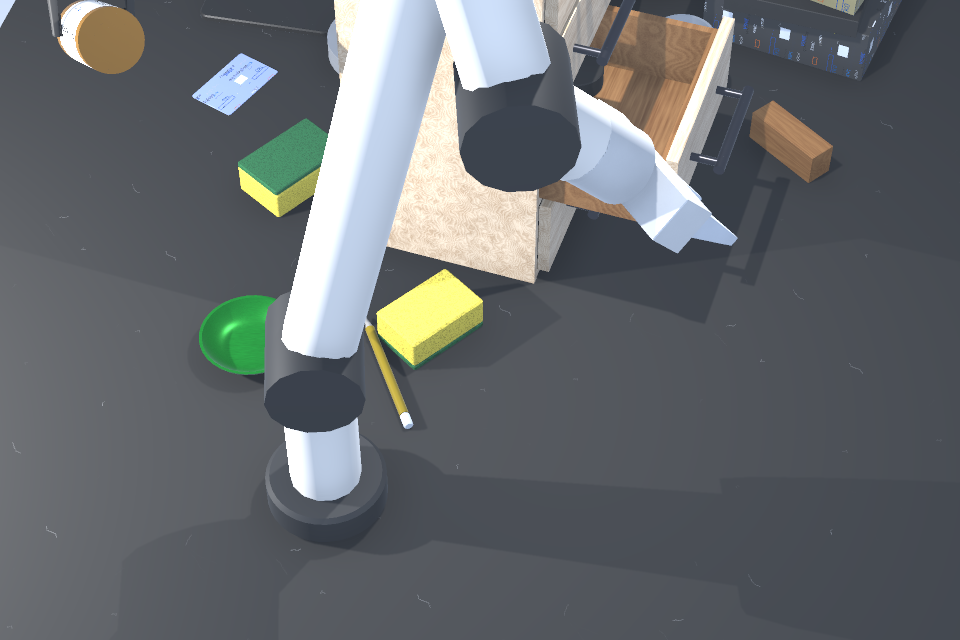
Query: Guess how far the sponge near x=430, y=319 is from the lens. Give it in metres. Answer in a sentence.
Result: Along the camera's viewing axis, the sponge near x=430, y=319 is 1.95 m out.
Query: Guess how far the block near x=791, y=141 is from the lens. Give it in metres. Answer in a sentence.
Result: Along the camera's viewing axis, the block near x=791, y=141 is 2.11 m out.
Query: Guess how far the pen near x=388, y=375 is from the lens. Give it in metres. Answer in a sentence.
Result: Along the camera's viewing axis, the pen near x=388, y=375 is 1.94 m out.
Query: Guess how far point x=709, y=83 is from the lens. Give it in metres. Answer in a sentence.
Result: Along the camera's viewing axis, point x=709, y=83 is 1.92 m out.
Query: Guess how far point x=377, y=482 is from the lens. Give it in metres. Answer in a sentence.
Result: Along the camera's viewing axis, point x=377, y=482 is 1.82 m out.
